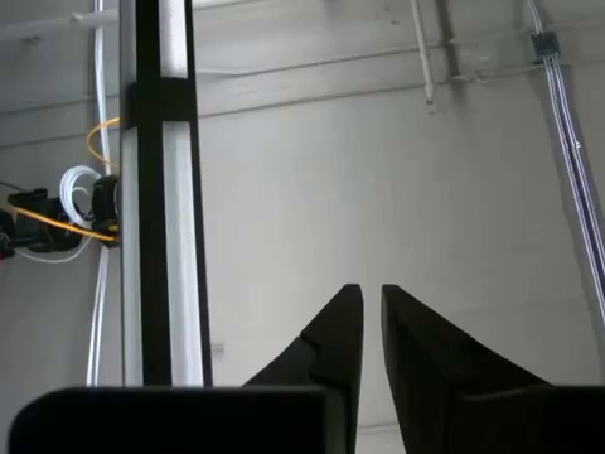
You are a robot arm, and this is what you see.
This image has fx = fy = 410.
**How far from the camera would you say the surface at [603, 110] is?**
Somewhere near 13.7 in.

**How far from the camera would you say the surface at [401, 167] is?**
Somewhere near 14.6 in.

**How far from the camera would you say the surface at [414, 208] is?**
Somewhere near 14.2 in.

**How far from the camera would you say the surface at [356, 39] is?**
Somewhere near 15.8 in.

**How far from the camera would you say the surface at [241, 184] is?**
Somewhere near 15.6 in.

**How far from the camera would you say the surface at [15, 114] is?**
Somewhere near 18.6 in.

